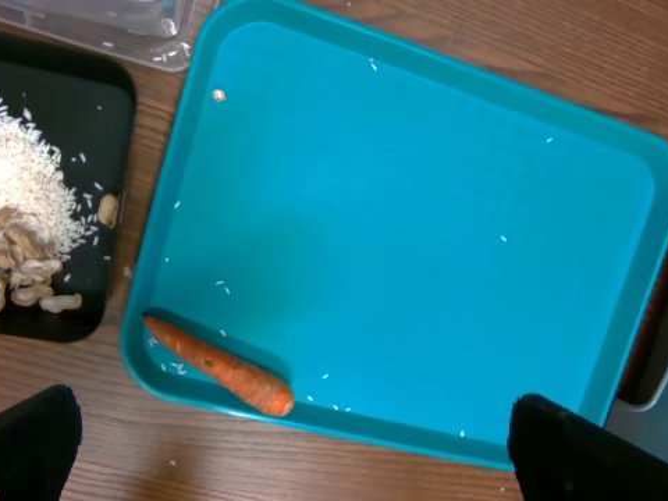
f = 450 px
Should a person facing the camera turn right to look at the carrot?
yes
If one arm comes in from the left edge of the photo and another from the right, which arm is farther from the carrot, right or left?
right
